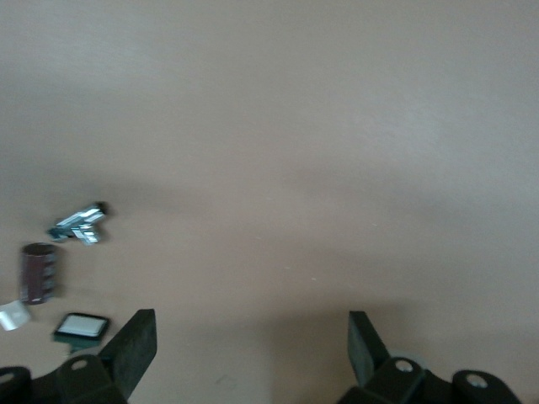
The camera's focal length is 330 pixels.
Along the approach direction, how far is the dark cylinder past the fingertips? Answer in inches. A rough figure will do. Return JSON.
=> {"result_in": 7}
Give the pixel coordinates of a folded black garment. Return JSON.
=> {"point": null}
